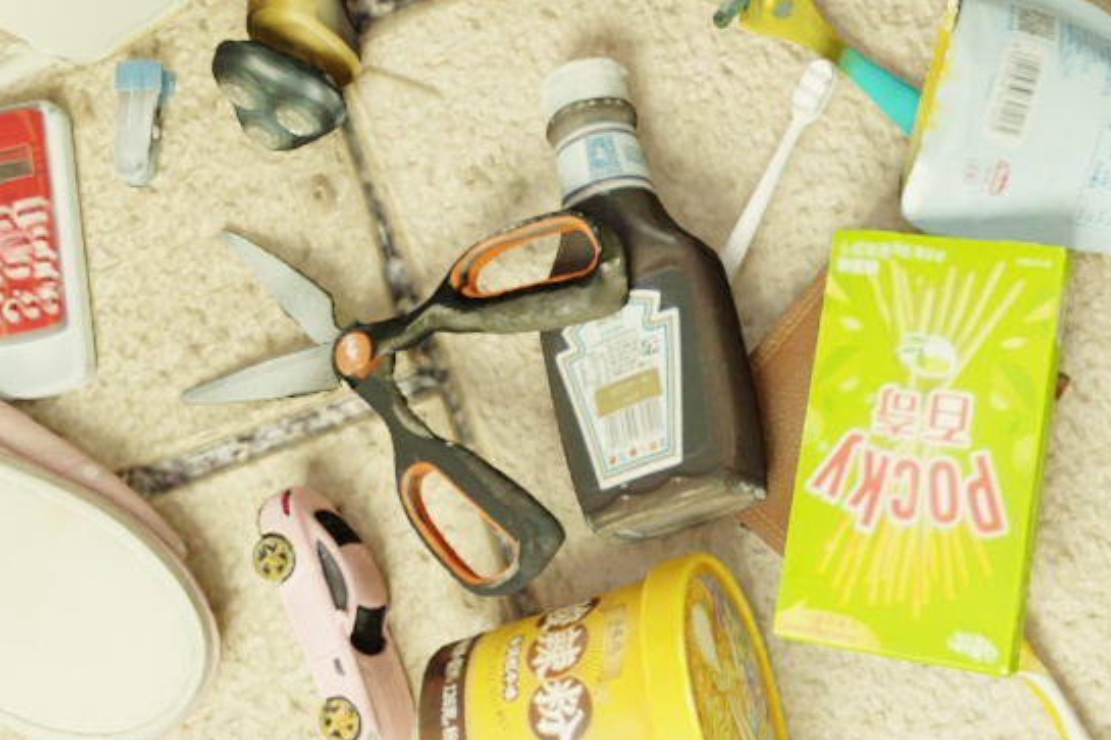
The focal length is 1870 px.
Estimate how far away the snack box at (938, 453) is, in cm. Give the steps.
Edges: (955, 238), (893, 659)
Actual size ≈ 15.6 cm
Size in the image = √((955 - 893)² + (659 - 238)²) = 426 px
Distance from the camera = focal length × actual size / size in the image = 1870 × 15.6 / 426 = 68.5 cm
